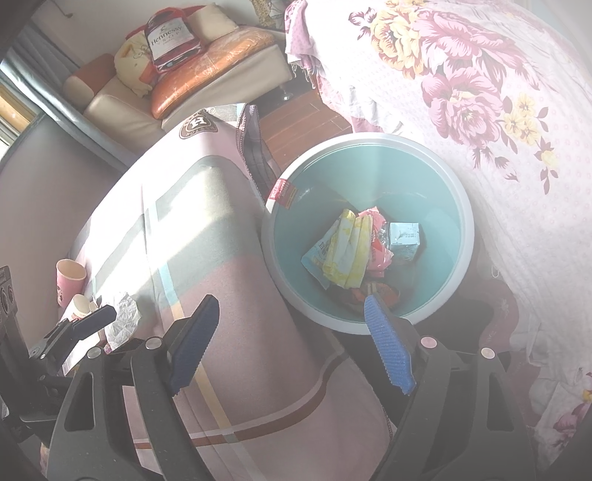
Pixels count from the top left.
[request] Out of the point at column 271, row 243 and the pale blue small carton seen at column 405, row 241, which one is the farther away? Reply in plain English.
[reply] The pale blue small carton seen at column 405, row 241 is the farther one.
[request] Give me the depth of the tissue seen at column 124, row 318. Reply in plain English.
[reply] Close to 18.8 cm.
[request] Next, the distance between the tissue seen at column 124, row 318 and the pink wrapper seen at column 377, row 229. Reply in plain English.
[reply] It comes to 38.7 cm.
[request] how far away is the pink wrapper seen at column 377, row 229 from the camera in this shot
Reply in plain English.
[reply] Close to 36.7 cm.
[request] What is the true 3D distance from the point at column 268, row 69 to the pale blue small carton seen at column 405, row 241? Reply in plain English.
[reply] Just about 95.2 cm.
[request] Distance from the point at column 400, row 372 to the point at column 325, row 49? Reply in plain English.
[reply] I'd say 52.5 cm.
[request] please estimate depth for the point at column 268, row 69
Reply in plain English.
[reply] 81.2 cm.
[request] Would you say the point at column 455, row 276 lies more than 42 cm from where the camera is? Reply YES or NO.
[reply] NO
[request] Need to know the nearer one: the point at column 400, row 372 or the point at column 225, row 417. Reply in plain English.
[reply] The point at column 400, row 372, by the look of it.
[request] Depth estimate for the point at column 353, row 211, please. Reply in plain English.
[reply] Somewhere near 40.5 cm.
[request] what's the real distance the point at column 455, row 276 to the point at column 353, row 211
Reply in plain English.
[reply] I get 25.3 cm.
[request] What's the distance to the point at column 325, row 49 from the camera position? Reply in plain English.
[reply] It's about 34.8 cm away.
